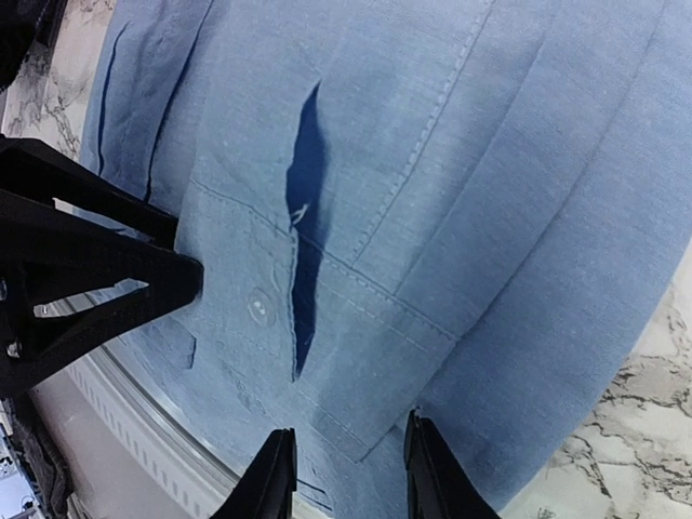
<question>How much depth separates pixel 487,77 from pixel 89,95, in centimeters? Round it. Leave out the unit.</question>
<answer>11</answer>
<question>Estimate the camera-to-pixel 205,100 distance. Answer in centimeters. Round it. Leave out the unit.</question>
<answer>12</answer>
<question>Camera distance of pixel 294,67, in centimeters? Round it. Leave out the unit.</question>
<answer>10</answer>
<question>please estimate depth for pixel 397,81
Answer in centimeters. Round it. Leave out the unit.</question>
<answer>9</answer>
